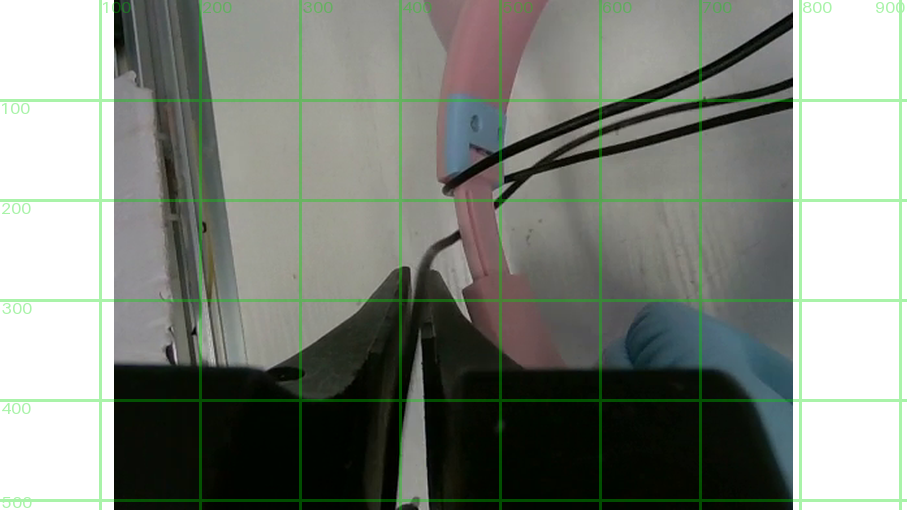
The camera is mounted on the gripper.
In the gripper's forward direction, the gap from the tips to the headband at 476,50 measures five centimetres.
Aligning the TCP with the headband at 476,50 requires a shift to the right.
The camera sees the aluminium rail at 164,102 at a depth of thirty centimetres.
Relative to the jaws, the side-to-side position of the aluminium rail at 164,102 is sixteen centimetres left.
